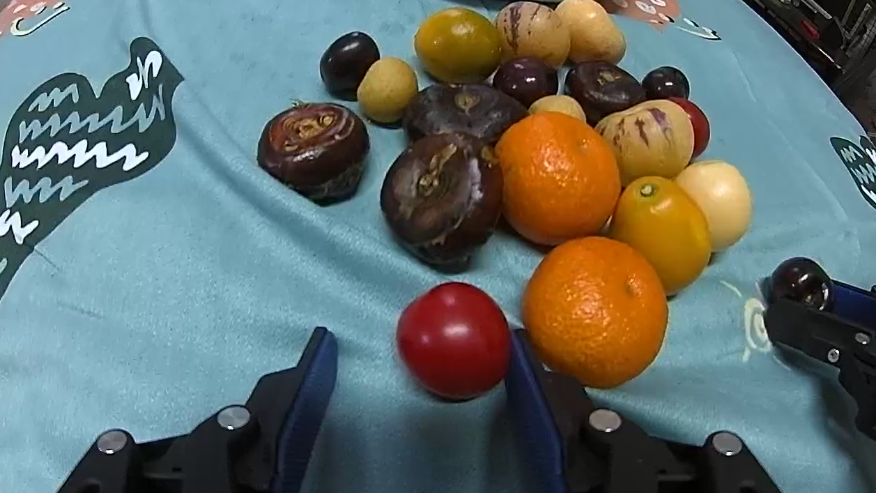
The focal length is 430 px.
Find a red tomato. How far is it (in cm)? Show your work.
Pixel: (454, 339)
Opposite edges: (425, 292), (486, 392)
Size in the image = √((486 − 425)² + (392 − 292)²) = 117 px
Actual size ≈ 3.0 cm
Distance from the camera = focal length × actual size ÷ size in the image = 430 × 3.0 ÷ 117 = 11.0 cm
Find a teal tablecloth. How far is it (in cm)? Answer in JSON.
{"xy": [176, 273], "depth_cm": 12.9}
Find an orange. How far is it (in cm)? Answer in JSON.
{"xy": [595, 309], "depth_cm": 10.3}
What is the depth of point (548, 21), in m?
0.184
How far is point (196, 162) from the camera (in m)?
0.157
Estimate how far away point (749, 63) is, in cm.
26.5
